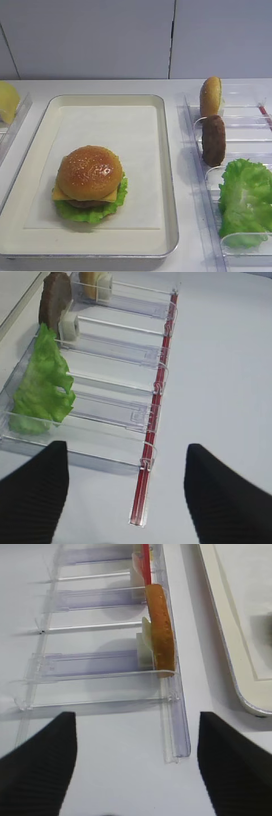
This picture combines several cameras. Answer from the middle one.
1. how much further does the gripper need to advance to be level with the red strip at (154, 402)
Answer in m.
0.223
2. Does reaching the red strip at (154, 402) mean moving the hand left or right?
right
